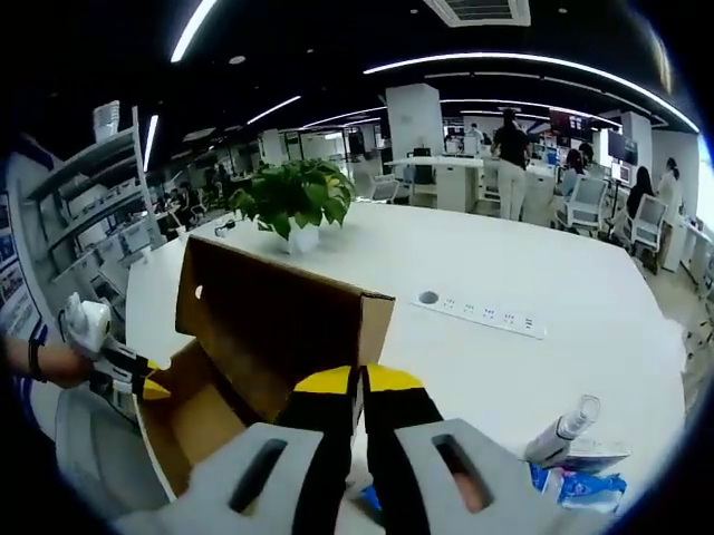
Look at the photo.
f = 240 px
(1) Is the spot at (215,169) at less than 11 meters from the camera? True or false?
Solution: True
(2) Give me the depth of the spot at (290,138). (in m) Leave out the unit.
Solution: 5.34
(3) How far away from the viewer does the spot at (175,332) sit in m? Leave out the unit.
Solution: 0.44
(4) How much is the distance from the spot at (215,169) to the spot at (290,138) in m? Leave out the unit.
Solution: 2.10
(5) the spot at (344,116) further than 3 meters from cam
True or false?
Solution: True
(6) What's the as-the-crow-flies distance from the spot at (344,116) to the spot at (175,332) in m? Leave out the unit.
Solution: 6.36
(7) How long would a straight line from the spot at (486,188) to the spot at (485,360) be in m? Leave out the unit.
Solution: 2.74
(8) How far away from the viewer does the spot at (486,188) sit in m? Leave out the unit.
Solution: 2.43
